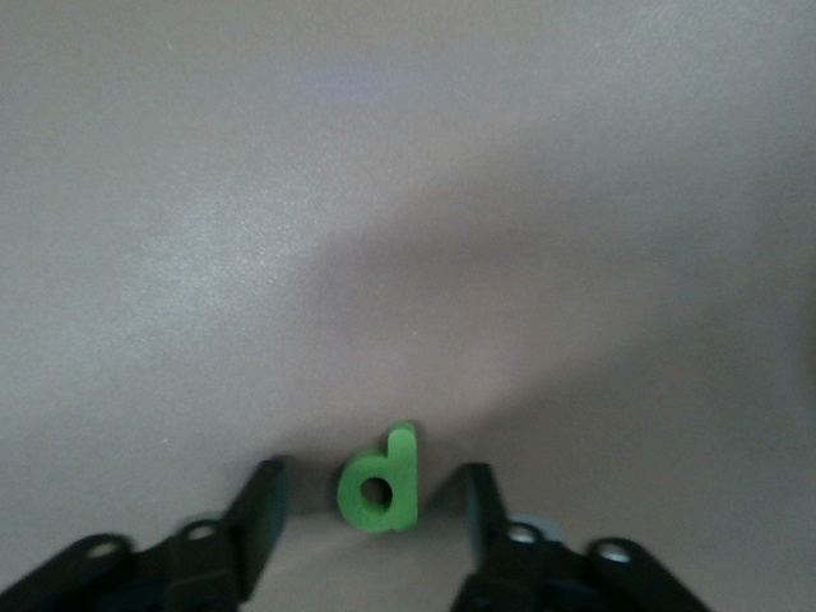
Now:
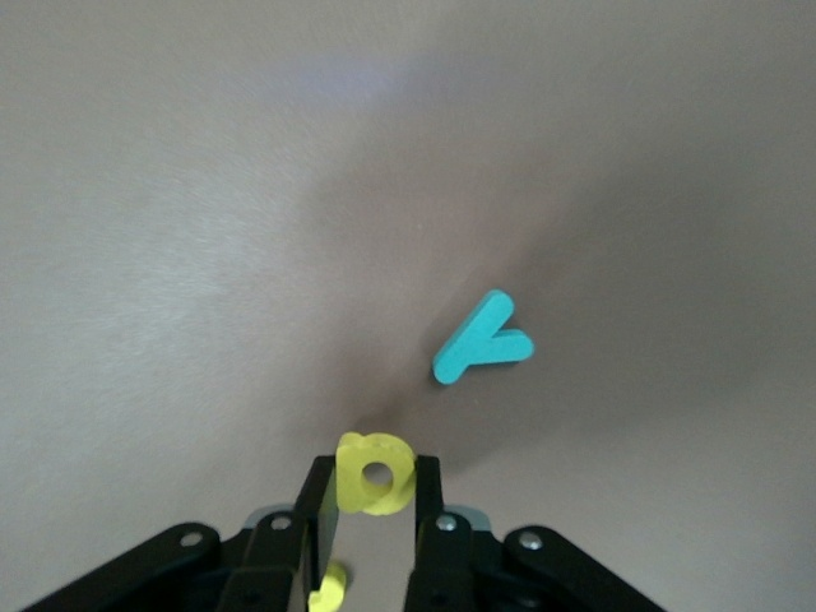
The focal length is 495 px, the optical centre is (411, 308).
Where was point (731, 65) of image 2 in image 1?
out of view
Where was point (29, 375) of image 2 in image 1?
out of view
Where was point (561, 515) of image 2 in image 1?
out of view
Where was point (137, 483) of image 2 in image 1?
out of view
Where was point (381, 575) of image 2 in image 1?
out of view
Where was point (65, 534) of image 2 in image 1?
out of view
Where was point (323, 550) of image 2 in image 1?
on the gripper
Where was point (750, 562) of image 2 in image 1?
out of view
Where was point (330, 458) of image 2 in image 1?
on the gripper
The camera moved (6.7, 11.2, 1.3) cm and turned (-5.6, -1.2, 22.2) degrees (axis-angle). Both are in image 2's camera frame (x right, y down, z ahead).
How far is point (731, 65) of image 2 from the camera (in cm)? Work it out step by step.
Match in image 1: out of view, so can't triangulate
Estimated depth ≈ 15.0 cm
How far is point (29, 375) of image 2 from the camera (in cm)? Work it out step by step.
Match in image 1: out of view, so can't triangulate
Estimated depth ≈ 16.8 cm
